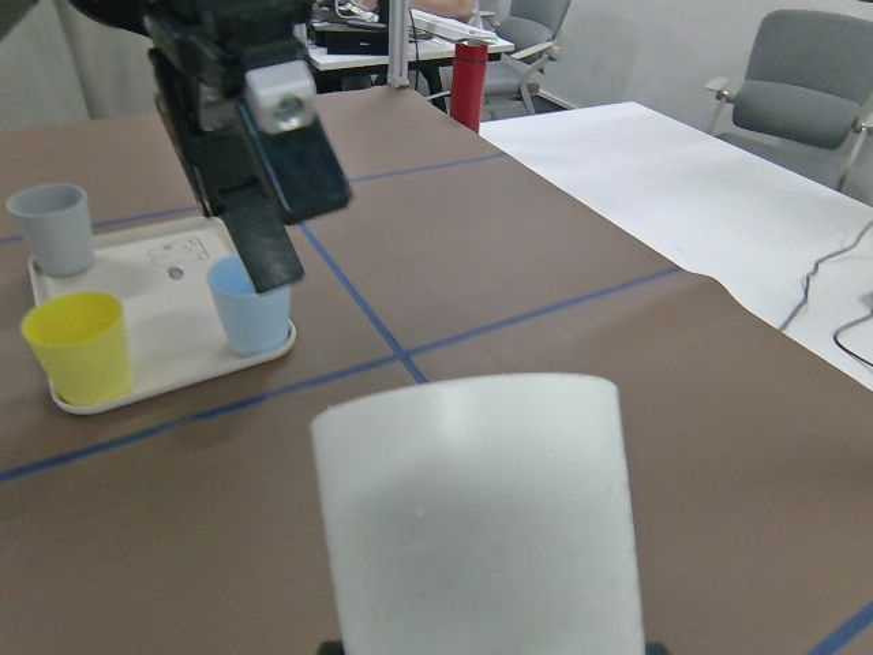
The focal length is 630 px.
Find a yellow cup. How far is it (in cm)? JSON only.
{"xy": [74, 333], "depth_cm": 55.3}
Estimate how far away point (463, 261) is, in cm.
78.9
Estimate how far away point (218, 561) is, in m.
0.447
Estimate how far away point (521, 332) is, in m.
0.680
